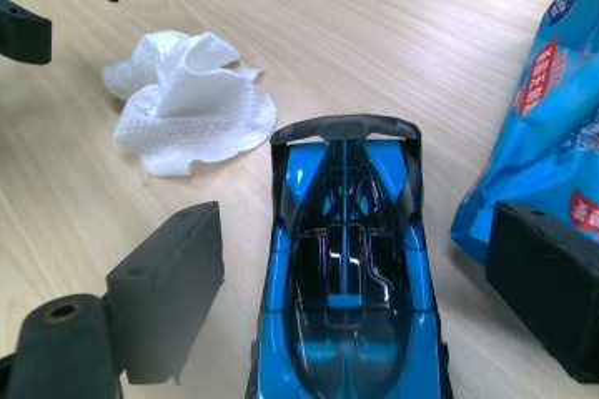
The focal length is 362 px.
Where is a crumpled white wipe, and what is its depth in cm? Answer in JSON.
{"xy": [190, 102], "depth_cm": 20.4}
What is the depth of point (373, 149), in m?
0.16
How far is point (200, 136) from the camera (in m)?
0.21
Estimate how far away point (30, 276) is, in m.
0.18
